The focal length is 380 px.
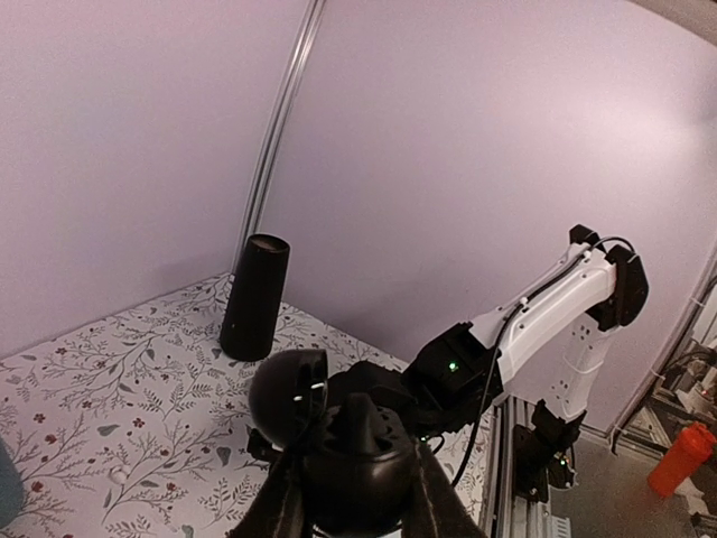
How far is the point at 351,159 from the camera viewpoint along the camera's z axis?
819mm

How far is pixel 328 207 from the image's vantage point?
861 mm

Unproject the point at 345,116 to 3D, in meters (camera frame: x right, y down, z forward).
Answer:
(-0.020, -0.326, 0.802)

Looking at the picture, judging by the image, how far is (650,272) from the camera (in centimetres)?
62.5

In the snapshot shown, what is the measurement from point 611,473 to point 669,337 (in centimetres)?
31.6

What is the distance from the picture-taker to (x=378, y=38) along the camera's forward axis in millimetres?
739

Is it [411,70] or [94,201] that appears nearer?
[94,201]

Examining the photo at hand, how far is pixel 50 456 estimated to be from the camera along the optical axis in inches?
12.40

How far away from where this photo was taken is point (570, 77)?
24.10 inches

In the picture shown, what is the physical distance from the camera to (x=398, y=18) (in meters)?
0.712

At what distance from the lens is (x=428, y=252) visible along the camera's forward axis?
797mm

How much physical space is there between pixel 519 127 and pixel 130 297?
2.709ft

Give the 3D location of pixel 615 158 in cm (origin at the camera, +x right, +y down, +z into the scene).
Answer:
(51.4, -20.7, 61.3)

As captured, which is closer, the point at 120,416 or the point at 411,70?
the point at 120,416

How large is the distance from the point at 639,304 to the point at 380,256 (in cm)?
54.9

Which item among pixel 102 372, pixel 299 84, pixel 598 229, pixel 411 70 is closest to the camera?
pixel 102 372

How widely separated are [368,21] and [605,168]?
594 millimetres
